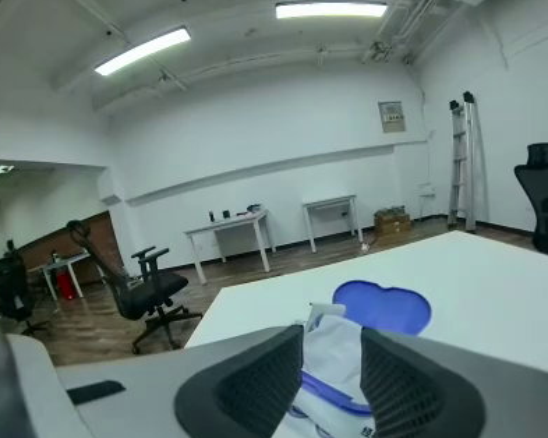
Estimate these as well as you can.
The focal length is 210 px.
Tell me the distance from the camera to the surface at (250, 103).
Options: 6.74 m | 3.19 m
Answer: 3.19 m
I'd like the distance from the camera to the surface at (386, 214).
Options: 1.58 m | 5.67 m | 0.83 m | 2.99 m
Answer: 2.99 m
What depth does the camera see the surface at (410, 170) at?
Options: 1.48 m | 2.99 m | 6.05 m | 0.73 m
Answer: 2.99 m
Depth of the surface at (141, 133) from the viewer?
Options: 2.15 m | 8.91 m | 5.55 m | 3.45 m
Answer: 3.45 m
What depth does the camera see the surface at (289, 226) at?
Options: 3.46 m | 7.40 m | 1.62 m | 15.82 m
Answer: 3.46 m
Need depth of the surface at (410, 191) from the camera.
Options: 8.95 m | 5.21 m | 1.77 m | 3.03 m
Answer: 3.03 m
